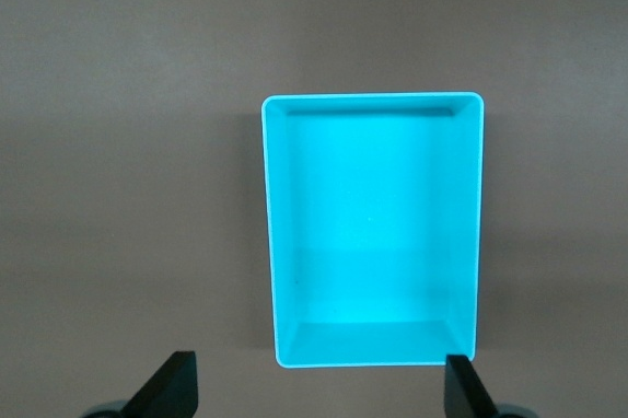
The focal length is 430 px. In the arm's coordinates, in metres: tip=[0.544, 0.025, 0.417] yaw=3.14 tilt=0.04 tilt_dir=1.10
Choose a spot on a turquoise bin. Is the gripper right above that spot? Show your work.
Turquoise bin: pixel (373, 175)
Going straight down, the gripper lands at: (347, 207)
Error right in the picture ≈ 0.035 m
Error up in the picture ≈ 0.042 m
Picture right, in the arm's axes = (cos(yaw), sin(yaw)) = (cos(3.14), sin(3.14)) = (-1.000, 0.002)
Picture up, in the arm's axes = (-sin(yaw), cos(yaw)) = (-0.002, -1.000)
Move = error right × picture right + error up × picture up = 0.035 × (-1.000, 0.002) + 0.042 × (-0.002, -1.000) = (-0.035, -0.042) m
New position = tip + move = (0.544, 0.025) + (-0.035, -0.042) = (0.509, -0.017) m
Distance to move = √((-0.035)² + (-0.042)²) = 0.055 m
Lined up (within 0.02 m)? 0.055 ≥ 0.02, so no
